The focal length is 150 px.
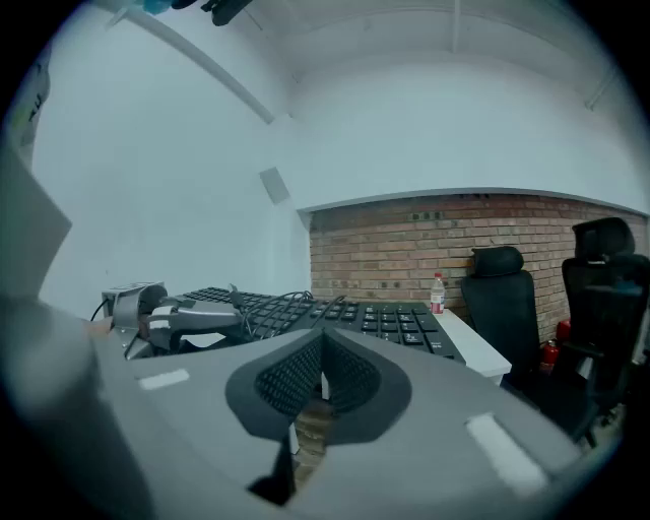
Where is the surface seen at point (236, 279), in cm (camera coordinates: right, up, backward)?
(-40.5, -10.2, -63.3)

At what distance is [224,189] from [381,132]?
755 millimetres

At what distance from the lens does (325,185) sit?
67.2 cm

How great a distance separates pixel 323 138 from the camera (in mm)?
683

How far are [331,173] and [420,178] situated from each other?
39.1cm

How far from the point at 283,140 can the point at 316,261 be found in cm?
76.1

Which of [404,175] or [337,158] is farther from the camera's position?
[337,158]

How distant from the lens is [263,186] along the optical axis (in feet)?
2.44

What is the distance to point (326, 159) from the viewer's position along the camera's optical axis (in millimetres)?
675

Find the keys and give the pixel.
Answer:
(396, 320)

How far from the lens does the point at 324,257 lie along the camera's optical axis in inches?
28.03

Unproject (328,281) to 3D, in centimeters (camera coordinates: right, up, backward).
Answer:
(1.2, -11.2, -69.6)

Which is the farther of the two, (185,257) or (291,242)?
(291,242)

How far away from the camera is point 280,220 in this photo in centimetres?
76.9

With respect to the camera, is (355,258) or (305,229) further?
(305,229)

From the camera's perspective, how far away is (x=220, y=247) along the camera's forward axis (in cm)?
57.4

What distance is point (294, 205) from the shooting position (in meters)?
0.73

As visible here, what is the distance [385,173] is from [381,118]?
0.32 metres
